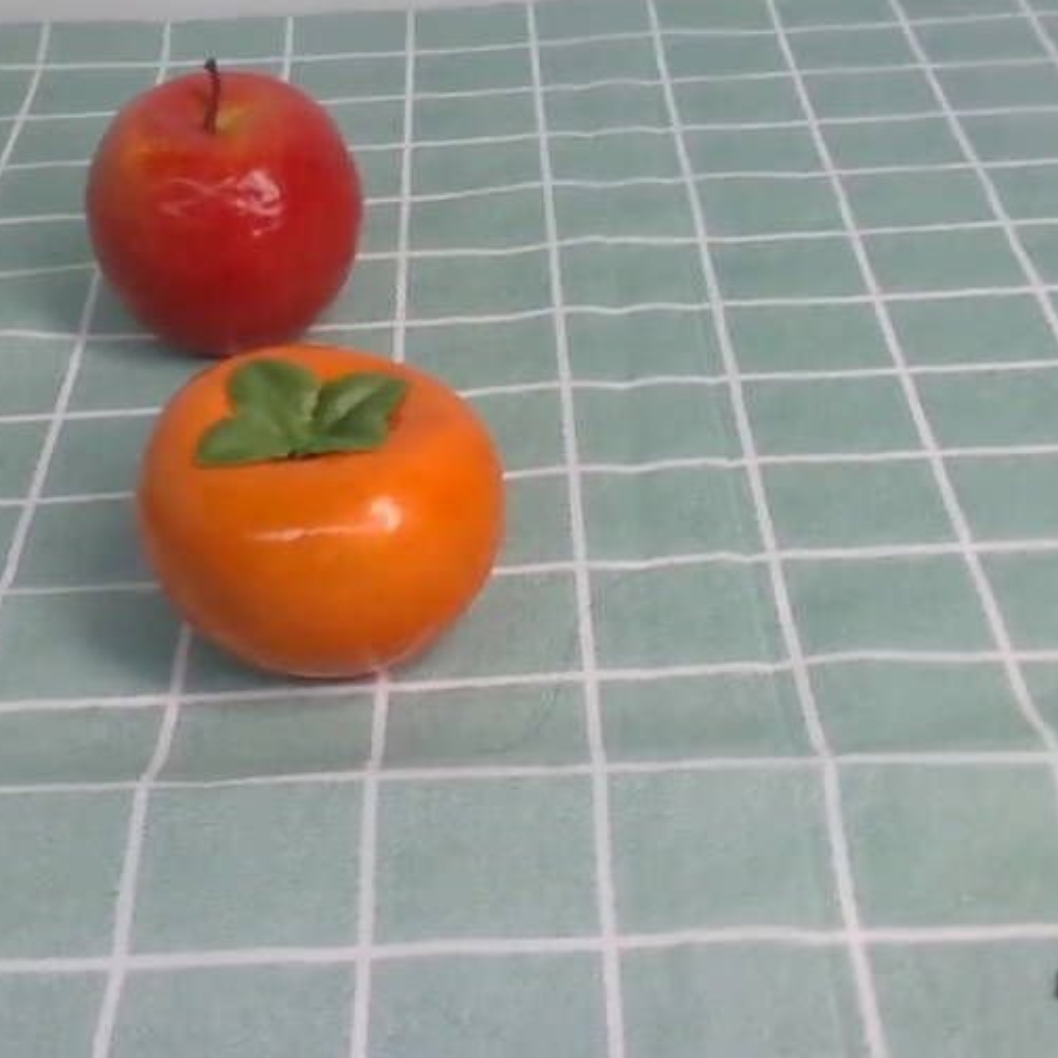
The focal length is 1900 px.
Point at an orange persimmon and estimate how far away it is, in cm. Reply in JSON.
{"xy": [322, 473], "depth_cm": 41.4}
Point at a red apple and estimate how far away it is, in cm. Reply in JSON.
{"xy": [219, 183], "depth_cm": 52.3}
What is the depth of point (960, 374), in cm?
54.0
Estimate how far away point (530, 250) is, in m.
0.614
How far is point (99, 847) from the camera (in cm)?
39.6
